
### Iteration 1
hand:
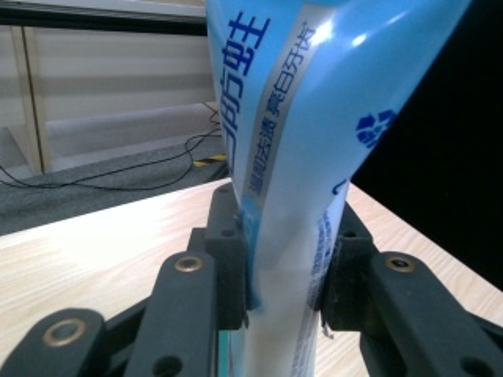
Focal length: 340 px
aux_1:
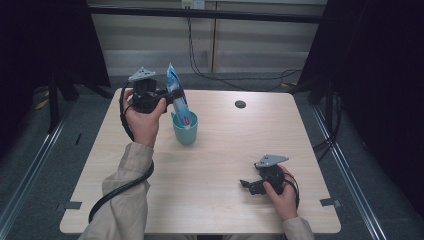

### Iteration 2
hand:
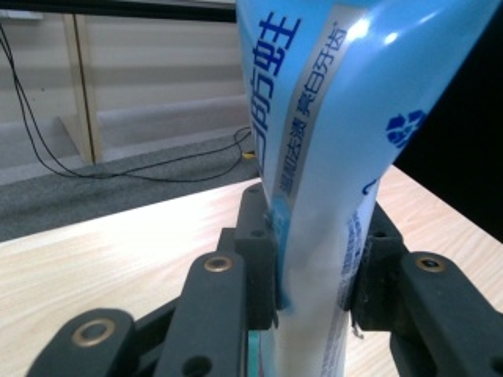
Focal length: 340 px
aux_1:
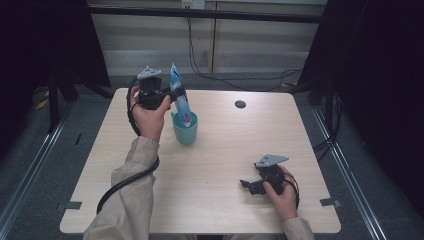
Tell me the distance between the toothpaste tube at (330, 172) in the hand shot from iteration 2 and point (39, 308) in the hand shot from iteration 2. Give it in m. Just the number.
0.3

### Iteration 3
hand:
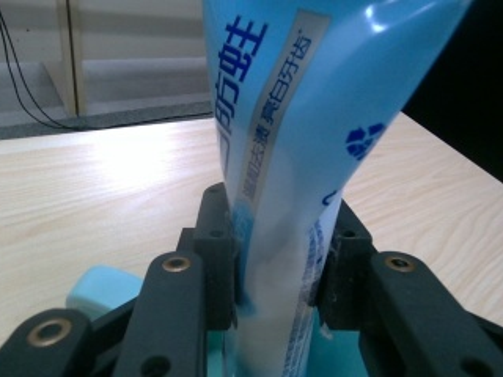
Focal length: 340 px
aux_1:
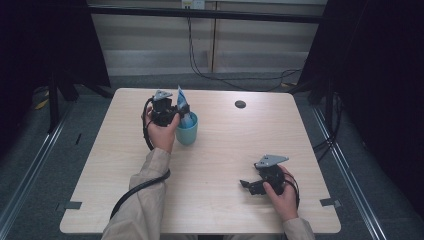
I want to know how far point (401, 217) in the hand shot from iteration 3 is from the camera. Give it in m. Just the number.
0.4
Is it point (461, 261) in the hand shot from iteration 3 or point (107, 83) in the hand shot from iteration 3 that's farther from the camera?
point (107, 83) in the hand shot from iteration 3
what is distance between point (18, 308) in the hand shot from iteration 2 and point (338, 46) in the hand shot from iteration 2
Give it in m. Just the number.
0.4
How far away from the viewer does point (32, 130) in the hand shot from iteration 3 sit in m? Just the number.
1.2
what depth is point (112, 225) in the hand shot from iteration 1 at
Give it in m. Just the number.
0.4
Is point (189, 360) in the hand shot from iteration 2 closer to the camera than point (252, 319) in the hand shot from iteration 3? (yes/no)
Yes.
